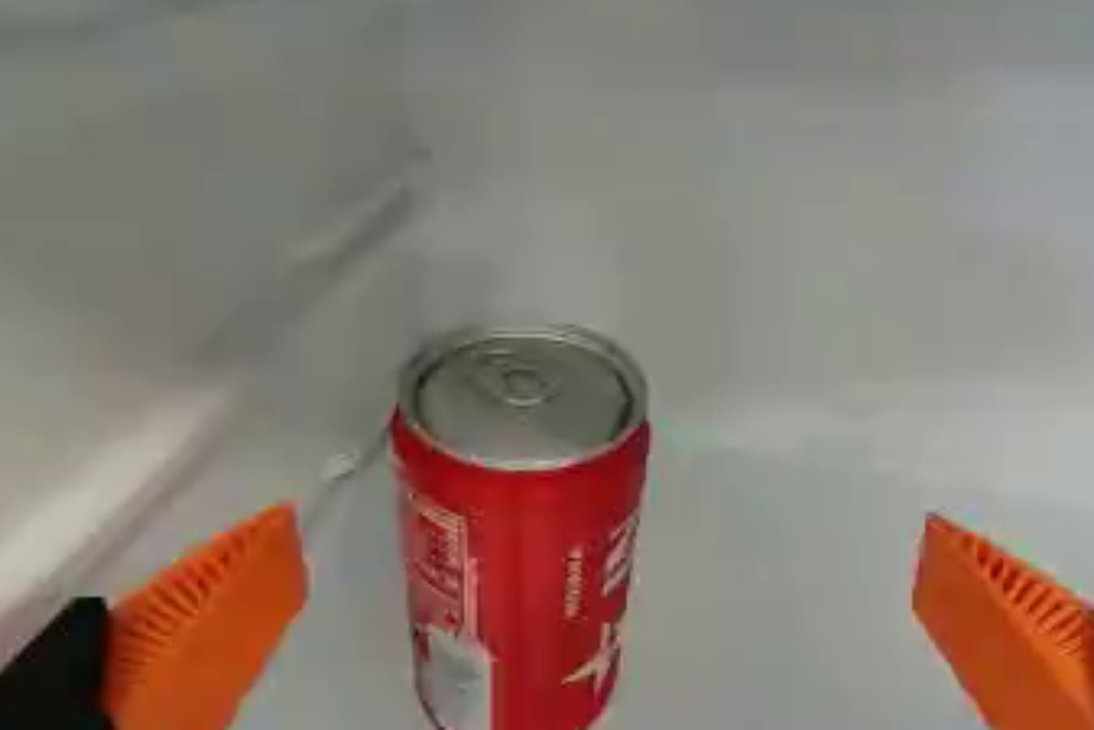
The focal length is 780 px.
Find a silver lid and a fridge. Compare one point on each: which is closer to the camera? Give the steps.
Silver lid: at (547, 397), depth ≈ 16.8 cm
Fridge: at (1011, 8), depth ≈ 24.3 cm
Compare the depths: 16.8 < 24.3
Answer: silver lid
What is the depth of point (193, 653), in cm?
12.9
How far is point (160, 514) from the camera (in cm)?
18.2
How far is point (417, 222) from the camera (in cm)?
30.3
